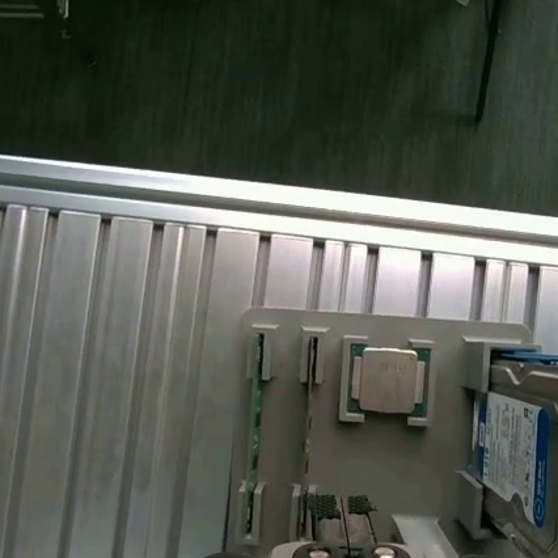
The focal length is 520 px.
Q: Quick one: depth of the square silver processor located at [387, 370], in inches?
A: 13.9 inches from the camera.
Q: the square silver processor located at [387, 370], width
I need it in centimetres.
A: It measures about 4.0 centimetres.
